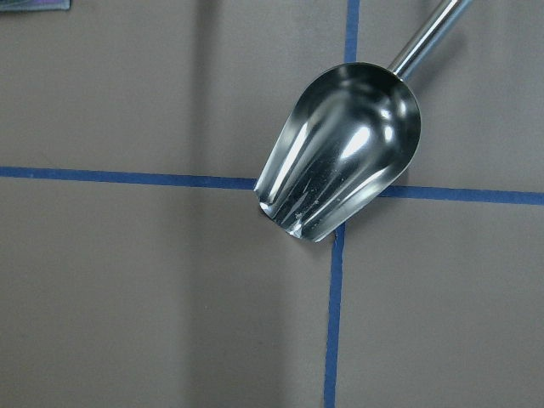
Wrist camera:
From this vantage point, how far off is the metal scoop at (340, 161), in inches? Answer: 12.4in
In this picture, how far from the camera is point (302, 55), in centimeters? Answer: 34.2cm
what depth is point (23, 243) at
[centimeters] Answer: 37.1cm
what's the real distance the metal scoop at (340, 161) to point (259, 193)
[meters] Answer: 0.072m
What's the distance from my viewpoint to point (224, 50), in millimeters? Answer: 350mm
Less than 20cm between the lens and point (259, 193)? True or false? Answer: false
